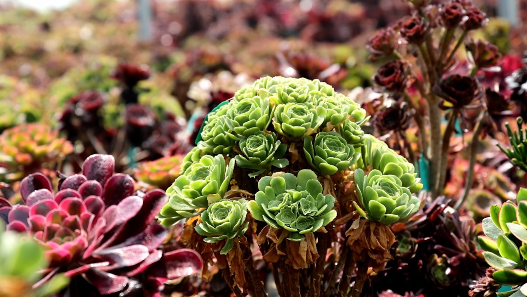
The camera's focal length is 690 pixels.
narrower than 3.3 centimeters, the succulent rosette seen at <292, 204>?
No
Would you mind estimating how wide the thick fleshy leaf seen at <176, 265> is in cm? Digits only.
2.2
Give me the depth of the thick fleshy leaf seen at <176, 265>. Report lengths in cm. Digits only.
55.3
